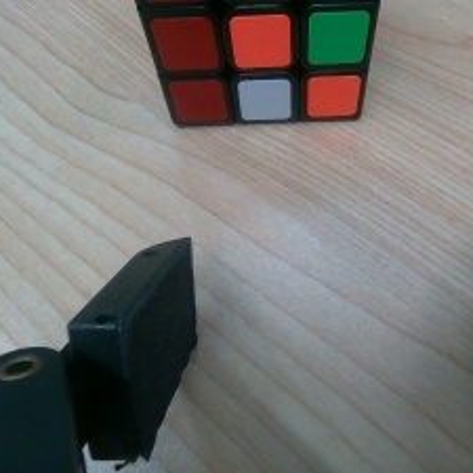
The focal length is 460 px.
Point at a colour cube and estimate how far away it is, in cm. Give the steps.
Location: (261, 64)
Edge pixels: (156, 63), (368, 63)
Apparent span = 368 - 156 = 212 px
Physical span ≈ 5.5 cm
Depth = focal length * physical span / apparent span = 460 * 5.5 / 212 = 11.9 cm
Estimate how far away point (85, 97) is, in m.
0.14
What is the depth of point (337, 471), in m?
0.09
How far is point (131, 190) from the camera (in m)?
0.12
